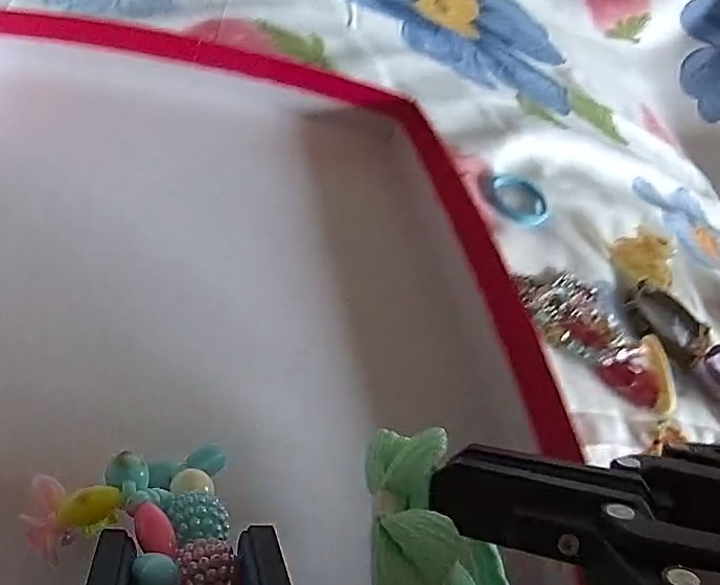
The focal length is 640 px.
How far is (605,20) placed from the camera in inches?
27.92

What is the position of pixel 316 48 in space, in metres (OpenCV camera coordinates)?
(-0.022, -0.164, 0.415)

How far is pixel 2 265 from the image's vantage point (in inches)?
6.96

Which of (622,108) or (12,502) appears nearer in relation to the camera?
(12,502)

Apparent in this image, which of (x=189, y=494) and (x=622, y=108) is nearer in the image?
(x=189, y=494)

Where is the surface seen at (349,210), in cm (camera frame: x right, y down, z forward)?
(-0.4, -3.5, 27.7)

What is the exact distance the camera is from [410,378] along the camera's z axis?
223 mm

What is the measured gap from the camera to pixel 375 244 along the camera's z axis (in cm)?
26.7

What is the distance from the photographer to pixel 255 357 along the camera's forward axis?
198mm

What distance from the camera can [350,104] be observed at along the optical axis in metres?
0.32

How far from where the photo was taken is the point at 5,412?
5.77 inches

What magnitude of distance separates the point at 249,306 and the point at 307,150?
109mm

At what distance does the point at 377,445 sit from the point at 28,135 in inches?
6.98

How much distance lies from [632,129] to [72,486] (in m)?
0.67

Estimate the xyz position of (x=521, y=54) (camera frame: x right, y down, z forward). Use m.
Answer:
(0.172, -0.237, 0.606)

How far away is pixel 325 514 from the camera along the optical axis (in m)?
0.17

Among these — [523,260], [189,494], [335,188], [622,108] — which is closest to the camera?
[189,494]

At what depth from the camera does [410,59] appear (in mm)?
467

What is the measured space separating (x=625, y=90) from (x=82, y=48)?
641 millimetres

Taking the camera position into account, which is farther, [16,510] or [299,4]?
[299,4]

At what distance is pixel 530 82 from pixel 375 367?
0.45 m

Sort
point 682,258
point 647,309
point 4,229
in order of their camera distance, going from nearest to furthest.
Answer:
point 4,229, point 647,309, point 682,258

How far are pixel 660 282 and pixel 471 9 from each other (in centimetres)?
34.6
